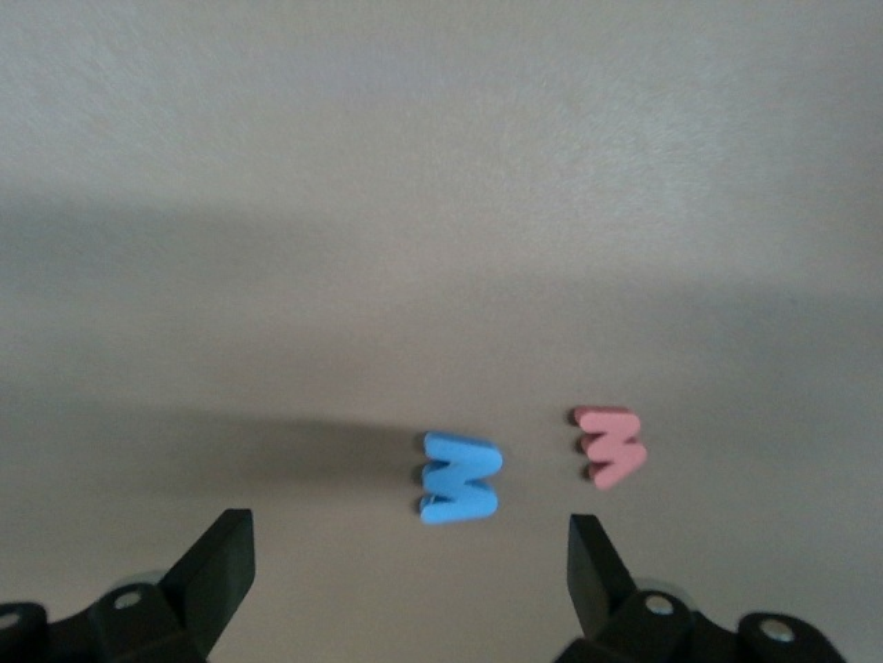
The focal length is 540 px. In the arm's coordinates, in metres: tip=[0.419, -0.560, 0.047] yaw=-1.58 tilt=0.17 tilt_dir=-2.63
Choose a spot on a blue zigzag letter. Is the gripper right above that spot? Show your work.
Blue zigzag letter: at (464, 462)
Where the gripper would land: (408, 457)
Gap right in the image: about 0.022 m
Gap up in the image: about 0.001 m
Image right, in the arm's axes = (cos(yaw), sin(yaw)) = (cos(-1.58), sin(-1.58)) = (-0.009, -1.000)
Image up, in the arm's axes = (-sin(yaw), cos(yaw)) = (1.000, -0.009)
Move = gap right * image right + gap up * image up = 0.022 * (-0.009, -1.000) + 0.001 * (1.000, -0.009) = (0.001, -0.022) m
Goal = tip + move = (0.419, -0.560) + (0.001, -0.022) = (0.420, -0.582) m
Distance to move = sqrt(0.001^2 + (-0.022)^2) = 0.022 m
Lined up (within 0.02 m)? 0.022 >= 0.02, so no
